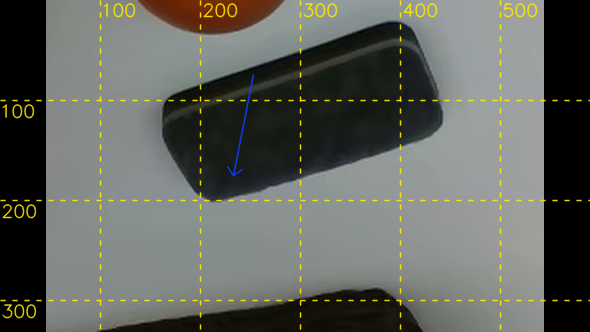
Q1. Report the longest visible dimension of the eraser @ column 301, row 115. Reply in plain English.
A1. Somewhere around 11.3 cm.

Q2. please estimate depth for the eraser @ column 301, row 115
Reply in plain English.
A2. Close to 45.7 cm.

